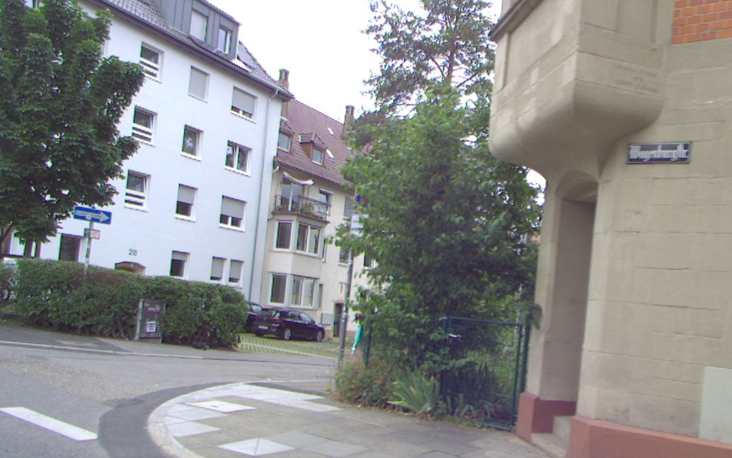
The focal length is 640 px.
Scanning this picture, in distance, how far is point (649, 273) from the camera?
5.36 m

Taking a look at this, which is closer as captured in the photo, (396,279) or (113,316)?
(396,279)

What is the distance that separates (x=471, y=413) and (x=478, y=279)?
64.5 inches

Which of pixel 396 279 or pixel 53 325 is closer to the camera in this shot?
pixel 396 279

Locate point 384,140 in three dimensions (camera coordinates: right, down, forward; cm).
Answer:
(26, -108, 840)

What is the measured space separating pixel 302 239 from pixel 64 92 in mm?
22742

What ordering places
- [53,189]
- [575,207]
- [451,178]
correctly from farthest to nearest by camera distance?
[53,189]
[451,178]
[575,207]

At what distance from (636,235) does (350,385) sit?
457 centimetres

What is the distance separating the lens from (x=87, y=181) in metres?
17.6

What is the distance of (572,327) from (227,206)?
29577 mm

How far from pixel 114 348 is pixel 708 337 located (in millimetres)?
12607

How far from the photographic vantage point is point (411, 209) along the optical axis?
295 inches

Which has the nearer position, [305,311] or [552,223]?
[552,223]

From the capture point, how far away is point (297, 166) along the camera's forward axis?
38.9 metres

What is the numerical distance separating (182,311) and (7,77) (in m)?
6.32

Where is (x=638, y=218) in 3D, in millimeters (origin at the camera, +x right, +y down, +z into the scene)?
(2444, -107, 5494)

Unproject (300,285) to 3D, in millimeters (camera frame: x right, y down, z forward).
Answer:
(-3819, 3311, 39025)

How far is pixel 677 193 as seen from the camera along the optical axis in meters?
5.33

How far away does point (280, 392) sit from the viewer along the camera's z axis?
920cm

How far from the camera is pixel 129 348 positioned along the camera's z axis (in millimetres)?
14918

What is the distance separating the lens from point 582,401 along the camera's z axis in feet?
18.8

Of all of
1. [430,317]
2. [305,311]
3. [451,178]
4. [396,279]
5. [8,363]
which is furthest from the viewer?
[305,311]

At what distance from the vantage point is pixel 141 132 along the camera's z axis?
31206 millimetres
